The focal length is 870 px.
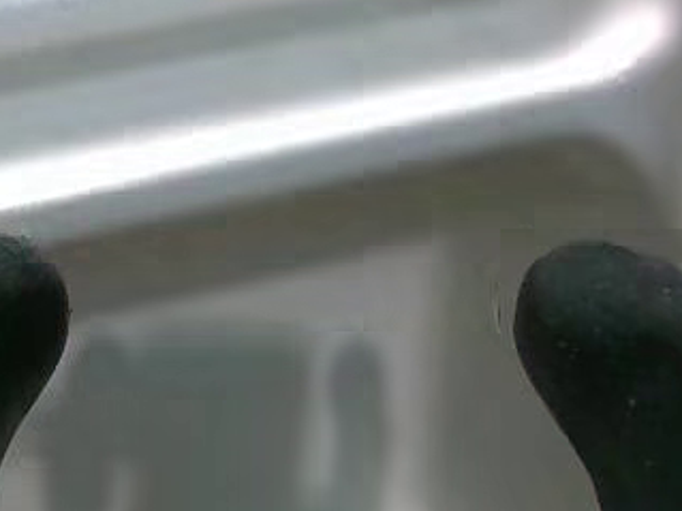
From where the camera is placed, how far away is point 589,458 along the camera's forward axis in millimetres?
92

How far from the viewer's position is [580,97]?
0.149 m

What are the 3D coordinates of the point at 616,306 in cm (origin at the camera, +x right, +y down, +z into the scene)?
(2.6, 0.5, 8.7)

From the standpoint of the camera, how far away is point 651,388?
81mm

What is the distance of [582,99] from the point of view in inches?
5.85

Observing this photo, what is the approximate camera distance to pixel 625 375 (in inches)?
3.30

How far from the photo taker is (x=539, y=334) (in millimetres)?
98

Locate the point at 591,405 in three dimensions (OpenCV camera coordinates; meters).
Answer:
(0.024, 0.015, 0.090)

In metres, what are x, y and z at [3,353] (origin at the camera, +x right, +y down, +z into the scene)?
(-0.034, 0.010, 0.083)

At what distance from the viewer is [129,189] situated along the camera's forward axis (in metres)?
0.130

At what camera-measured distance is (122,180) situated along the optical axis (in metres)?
0.130

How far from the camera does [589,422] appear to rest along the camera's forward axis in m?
0.091
